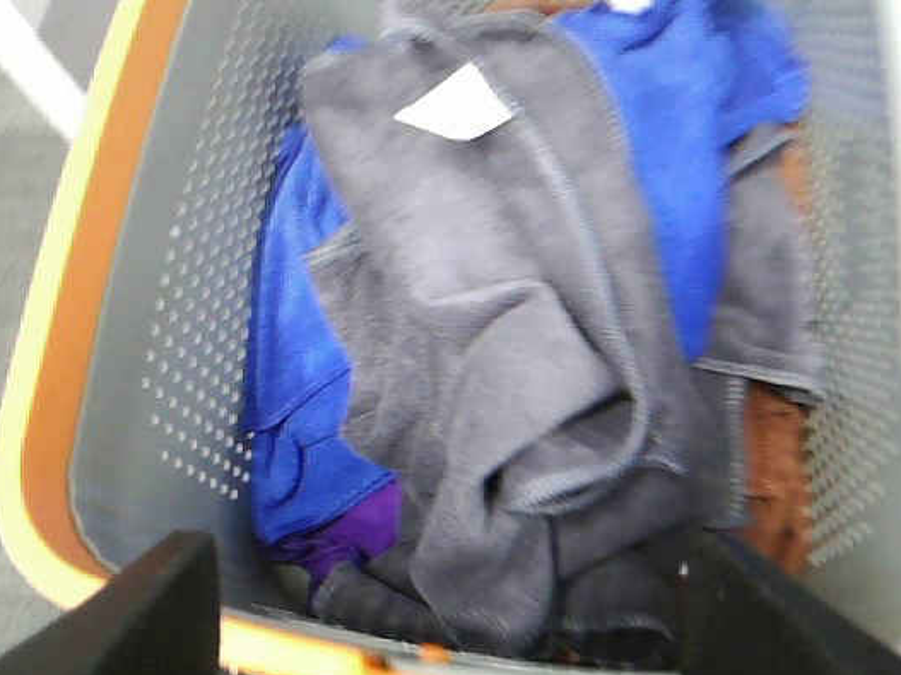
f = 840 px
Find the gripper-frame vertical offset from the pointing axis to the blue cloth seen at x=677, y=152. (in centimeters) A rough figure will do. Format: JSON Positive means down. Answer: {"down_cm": -3}
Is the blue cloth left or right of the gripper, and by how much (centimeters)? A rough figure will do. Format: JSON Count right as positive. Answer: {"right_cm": 11}
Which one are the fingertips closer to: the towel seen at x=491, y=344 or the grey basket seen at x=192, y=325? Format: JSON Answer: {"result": "towel"}
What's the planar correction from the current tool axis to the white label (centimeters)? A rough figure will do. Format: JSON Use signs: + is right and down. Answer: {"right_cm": 0, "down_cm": -5}
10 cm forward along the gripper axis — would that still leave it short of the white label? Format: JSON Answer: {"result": true}
